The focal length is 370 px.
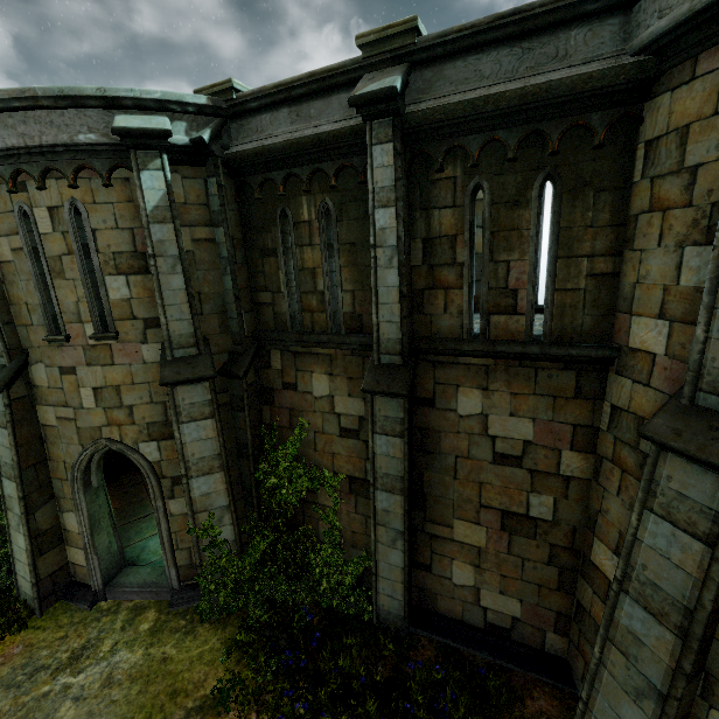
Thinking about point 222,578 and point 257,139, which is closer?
point 257,139

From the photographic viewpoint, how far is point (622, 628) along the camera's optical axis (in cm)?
476

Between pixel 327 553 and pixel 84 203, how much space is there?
854 cm

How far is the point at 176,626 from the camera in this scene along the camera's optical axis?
8.15 meters

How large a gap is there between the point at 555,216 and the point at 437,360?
2860 mm

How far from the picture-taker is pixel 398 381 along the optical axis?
255 inches

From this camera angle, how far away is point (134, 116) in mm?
6360

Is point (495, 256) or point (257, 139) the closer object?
point (495, 256)

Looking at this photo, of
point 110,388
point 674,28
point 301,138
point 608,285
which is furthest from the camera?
point 110,388

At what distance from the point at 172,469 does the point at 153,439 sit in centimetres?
79

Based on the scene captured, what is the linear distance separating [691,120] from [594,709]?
747 cm

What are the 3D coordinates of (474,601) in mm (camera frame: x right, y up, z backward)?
(2231, -4701, -7315)

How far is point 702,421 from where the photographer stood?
396cm

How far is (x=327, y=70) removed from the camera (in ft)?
19.6

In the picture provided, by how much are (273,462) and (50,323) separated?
212 inches

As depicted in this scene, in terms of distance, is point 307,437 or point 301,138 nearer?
point 301,138

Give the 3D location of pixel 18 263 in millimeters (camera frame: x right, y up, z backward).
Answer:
(-6682, 1887, -7247)

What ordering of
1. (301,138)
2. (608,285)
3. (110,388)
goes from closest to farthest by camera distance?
(608,285) → (301,138) → (110,388)

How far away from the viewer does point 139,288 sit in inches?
289

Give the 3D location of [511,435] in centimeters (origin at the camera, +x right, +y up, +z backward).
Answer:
(261, -131, -644)

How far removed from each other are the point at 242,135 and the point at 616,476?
28.4ft

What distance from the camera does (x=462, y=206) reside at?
233 inches

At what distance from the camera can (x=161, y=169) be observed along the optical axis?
22.0 ft
